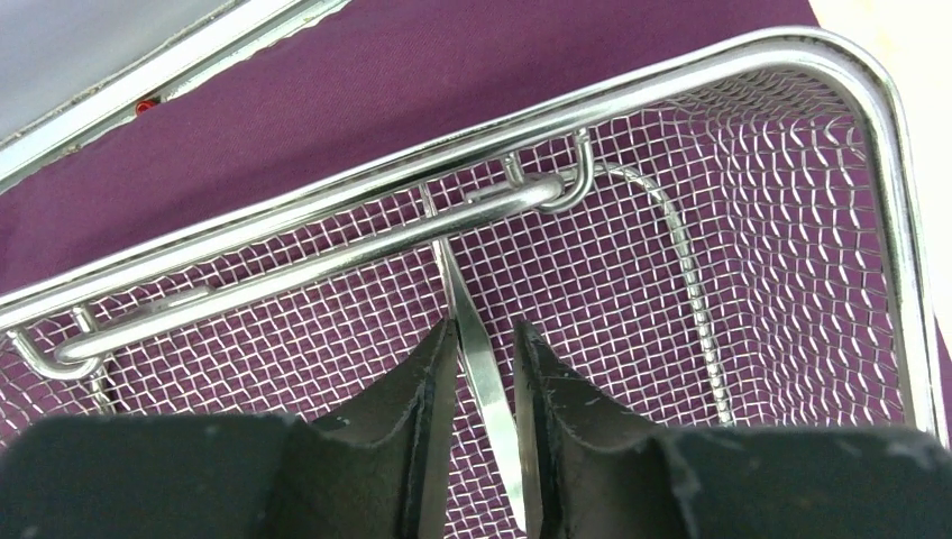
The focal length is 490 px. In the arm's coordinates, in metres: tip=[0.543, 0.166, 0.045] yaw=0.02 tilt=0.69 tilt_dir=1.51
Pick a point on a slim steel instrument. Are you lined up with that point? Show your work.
Slim steel instrument: pixel (478, 371)
Where the gripper would land, going straight down: (481, 320)
Gap right in the picture ≈ -0.001 m
Gap up in the picture ≈ -0.016 m
Picture right, in the arm's axes = (cos(yaw), sin(yaw)) = (cos(0.02), sin(0.02)) = (1.000, 0.020)
Picture up, in the arm's axes = (-sin(yaw), cos(yaw)) = (-0.020, 1.000)
Move = gap right * picture right + gap up * picture up = -0.001 * (1.000, 0.020) + (-0.016) * (-0.020, 1.000) = (-0.001, -0.016) m
New position = tip + move = (0.543, 0.166) + (-0.001, -0.016) = (0.542, 0.150) m
Distance to move = sqrt((-0.001)^2 + (-0.016)^2) = 0.016 m
Lined up (within 0.02 m)? 0.016 < 0.02, so yes
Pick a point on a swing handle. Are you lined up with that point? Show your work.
Swing handle: pixel (337, 264)
Where the gripper would land, going straight down: (481, 320)
Gap right in the picture ≈ -0.032 m
Gap up in the picture ≈ 0.030 m
Picture right, in the arm's axes = (cos(yaw), sin(yaw)) = (cos(0.02), sin(0.02)) = (1.000, 0.020)
Picture up, in the arm's axes = (-sin(yaw), cos(yaw)) = (-0.020, 1.000)
Move = gap right * picture right + gap up * picture up = -0.032 * (1.000, 0.020) + 0.030 * (-0.020, 1.000) = (-0.033, 0.029) m
New position = tip + move = (0.543, 0.166) + (-0.033, 0.029) = (0.510, 0.195) m
Distance to move = sqrt((-0.033)^2 + 0.029^2) = 0.044 m
Lined up (within 0.02 m)? 0.044 >= 0.02, so no
